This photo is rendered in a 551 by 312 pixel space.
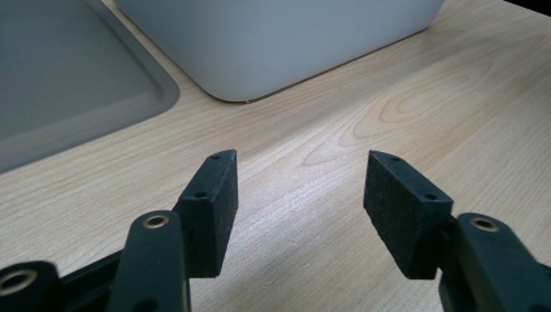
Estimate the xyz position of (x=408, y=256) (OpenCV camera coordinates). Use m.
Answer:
(0.035, 0.026, 0.074)

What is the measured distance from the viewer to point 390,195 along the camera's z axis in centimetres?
8.3

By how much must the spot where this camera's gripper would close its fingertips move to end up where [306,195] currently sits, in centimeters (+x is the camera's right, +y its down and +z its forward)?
(0.7, 1.4, 4.1)

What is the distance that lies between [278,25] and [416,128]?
0.120 metres

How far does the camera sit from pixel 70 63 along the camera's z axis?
0.208m

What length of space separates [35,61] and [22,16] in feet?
0.254

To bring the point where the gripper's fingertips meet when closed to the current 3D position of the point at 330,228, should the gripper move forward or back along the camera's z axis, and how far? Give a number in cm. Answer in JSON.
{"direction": "forward", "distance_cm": 2.9}

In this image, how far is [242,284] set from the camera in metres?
0.121

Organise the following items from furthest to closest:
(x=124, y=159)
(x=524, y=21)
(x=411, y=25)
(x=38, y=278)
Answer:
(x=524, y=21)
(x=411, y=25)
(x=124, y=159)
(x=38, y=278)

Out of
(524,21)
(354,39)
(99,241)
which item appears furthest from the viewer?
(524,21)

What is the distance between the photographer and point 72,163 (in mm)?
153

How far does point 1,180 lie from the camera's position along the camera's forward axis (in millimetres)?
142

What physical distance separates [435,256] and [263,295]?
74mm

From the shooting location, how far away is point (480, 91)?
0.245 meters

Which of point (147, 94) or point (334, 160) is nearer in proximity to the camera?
point (334, 160)

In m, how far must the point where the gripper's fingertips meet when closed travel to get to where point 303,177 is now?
0.050

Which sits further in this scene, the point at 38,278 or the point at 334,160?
the point at 334,160

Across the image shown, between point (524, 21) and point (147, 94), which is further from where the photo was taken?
point (524, 21)

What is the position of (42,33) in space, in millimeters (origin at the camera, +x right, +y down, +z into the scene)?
(-191, -101, 229)

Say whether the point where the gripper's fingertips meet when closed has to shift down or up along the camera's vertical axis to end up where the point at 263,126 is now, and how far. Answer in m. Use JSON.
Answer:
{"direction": "up", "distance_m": 0.027}

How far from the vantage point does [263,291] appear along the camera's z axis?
11.9 cm

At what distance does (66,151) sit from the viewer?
158 millimetres

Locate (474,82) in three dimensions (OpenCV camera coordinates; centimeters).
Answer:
(18.2, -6.7, 25.5)

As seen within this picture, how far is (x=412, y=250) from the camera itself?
7.2 cm

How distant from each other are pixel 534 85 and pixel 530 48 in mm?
90

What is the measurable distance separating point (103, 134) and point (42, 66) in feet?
0.290

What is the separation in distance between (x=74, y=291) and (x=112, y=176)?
10.5cm
